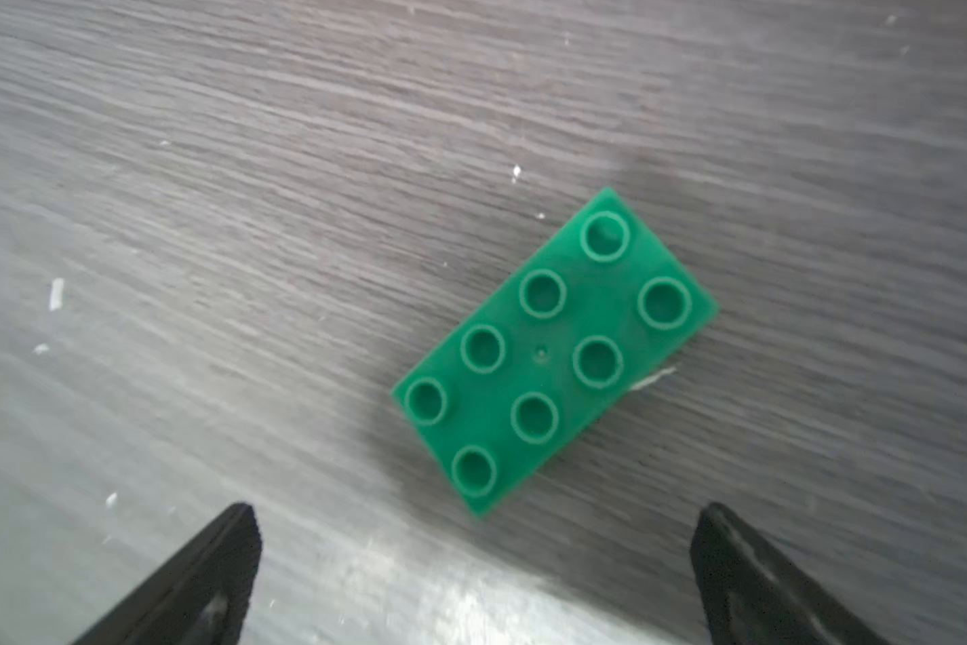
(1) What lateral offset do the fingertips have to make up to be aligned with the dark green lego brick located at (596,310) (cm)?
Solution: right 2.0 cm
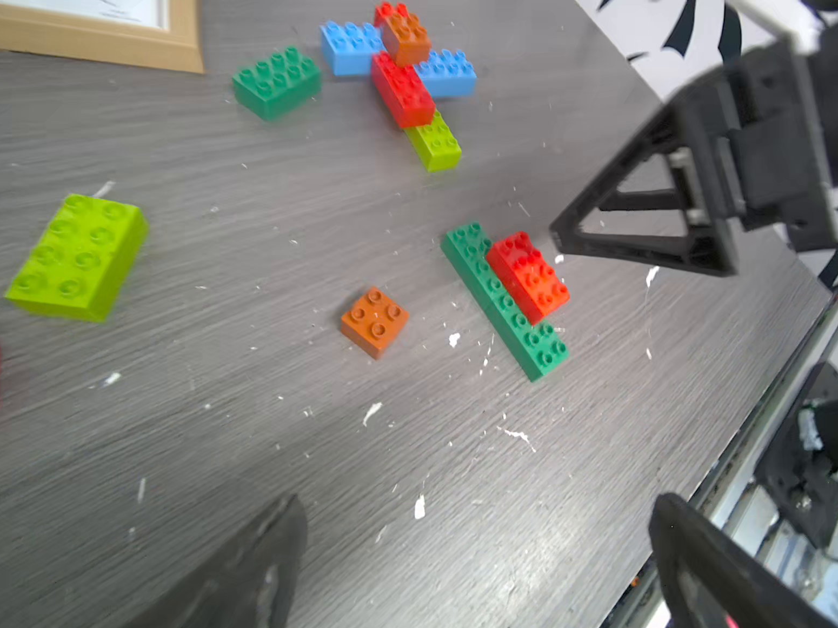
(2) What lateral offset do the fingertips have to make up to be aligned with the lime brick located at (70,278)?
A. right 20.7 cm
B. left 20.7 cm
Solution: B.
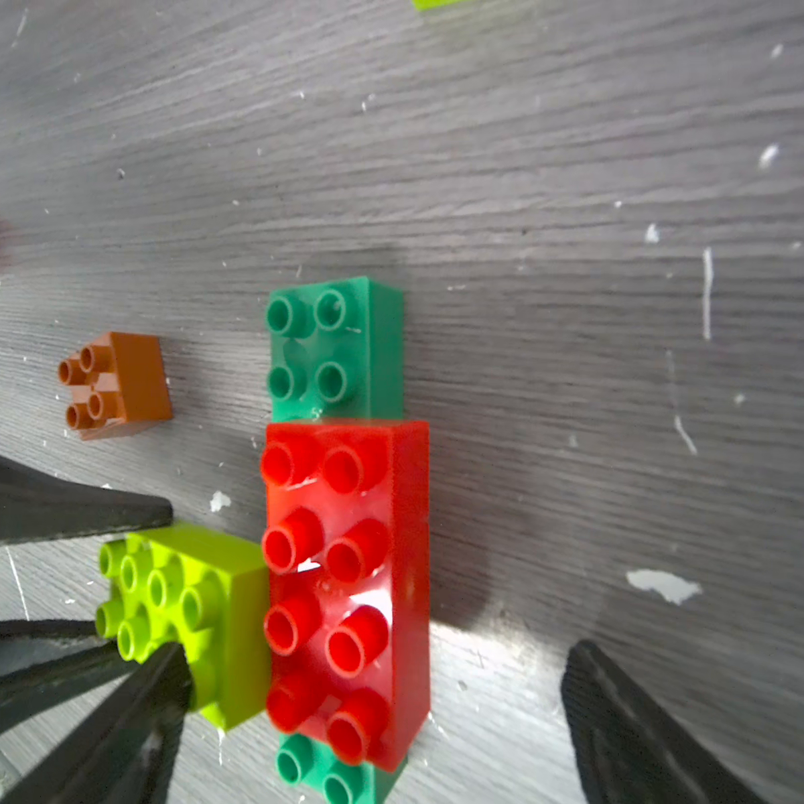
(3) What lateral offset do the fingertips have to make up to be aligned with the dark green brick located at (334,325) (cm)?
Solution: left 1.3 cm
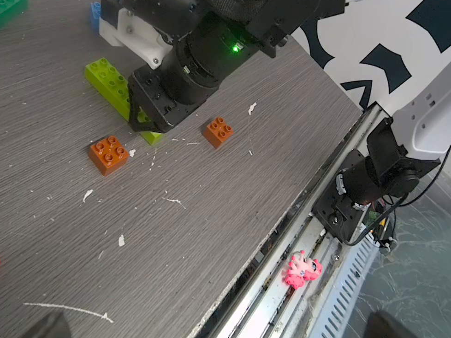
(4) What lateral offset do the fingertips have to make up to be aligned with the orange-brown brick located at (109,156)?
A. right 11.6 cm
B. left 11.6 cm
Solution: B.
